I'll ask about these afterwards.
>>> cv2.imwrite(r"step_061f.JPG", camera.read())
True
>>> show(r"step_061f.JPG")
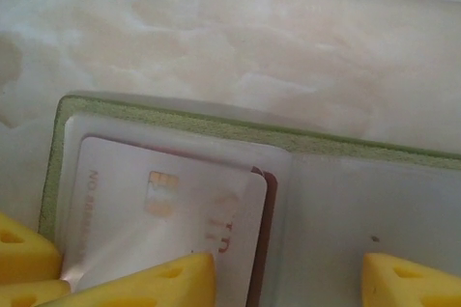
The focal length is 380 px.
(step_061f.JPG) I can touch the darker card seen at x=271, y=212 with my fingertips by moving 0.5cm to the left, 0.6cm up and 1.6cm forward.
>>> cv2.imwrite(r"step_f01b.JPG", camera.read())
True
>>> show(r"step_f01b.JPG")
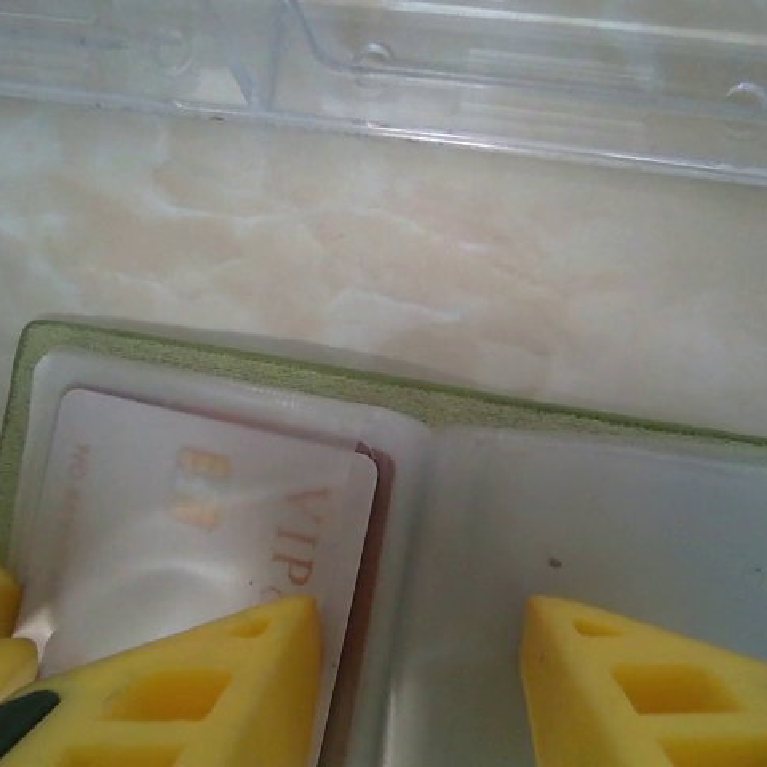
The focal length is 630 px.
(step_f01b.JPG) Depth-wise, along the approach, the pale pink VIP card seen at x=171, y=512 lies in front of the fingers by 1.9cm.
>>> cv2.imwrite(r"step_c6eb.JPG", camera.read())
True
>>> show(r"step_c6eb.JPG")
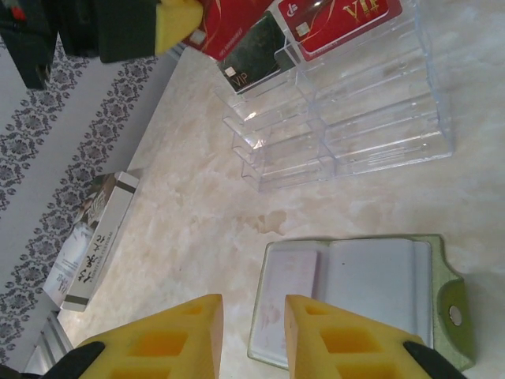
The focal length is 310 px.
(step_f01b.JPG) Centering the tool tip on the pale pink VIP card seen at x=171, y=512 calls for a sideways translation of 4.3cm to the left.
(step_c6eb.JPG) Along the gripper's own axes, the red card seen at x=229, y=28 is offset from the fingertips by 1.5cm to the left, 8.1cm up and 15.7cm forward.
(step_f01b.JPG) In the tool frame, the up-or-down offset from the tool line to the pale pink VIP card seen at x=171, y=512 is 0.7cm up.
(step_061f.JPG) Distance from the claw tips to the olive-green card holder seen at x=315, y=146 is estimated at 3.4cm.
